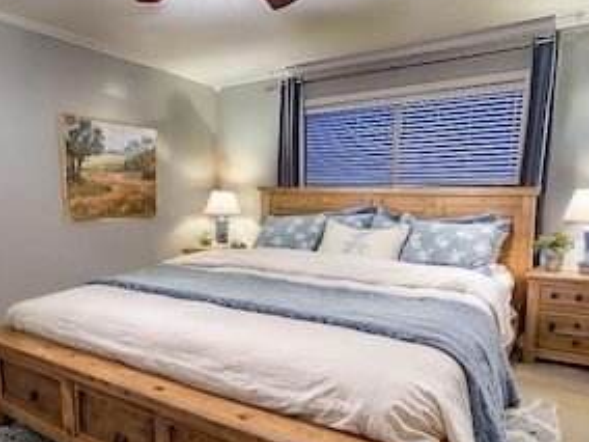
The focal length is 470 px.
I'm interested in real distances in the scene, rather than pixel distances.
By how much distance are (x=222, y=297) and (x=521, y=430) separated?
5.42ft

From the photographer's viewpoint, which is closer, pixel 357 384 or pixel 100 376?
pixel 357 384

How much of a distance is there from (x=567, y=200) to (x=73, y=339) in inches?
137

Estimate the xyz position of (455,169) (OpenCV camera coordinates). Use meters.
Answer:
(1.24, -0.39, 4.06)

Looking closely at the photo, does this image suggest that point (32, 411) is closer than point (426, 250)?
Yes

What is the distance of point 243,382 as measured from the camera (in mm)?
1541

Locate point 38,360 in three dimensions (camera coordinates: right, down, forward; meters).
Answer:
(-1.15, 0.62, 1.87)

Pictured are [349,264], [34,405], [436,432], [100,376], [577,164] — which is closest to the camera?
[436,432]

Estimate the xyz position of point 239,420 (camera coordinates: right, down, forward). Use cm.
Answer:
(-19, 64, 143)

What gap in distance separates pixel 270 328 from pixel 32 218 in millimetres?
2460

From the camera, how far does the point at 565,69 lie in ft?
12.2

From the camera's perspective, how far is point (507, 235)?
363cm

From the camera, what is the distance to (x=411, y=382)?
139cm

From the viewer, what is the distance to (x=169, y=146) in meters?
4.54

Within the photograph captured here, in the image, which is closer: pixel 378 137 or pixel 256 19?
pixel 256 19

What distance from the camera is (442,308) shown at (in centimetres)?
219

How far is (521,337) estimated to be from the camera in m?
3.64

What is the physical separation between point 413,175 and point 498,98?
817 millimetres

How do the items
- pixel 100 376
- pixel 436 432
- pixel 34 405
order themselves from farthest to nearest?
pixel 34 405
pixel 100 376
pixel 436 432

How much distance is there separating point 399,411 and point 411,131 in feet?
10.5

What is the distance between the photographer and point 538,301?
3430mm

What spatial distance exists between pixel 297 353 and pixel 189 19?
2.71 m

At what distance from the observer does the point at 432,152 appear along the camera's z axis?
4142 mm
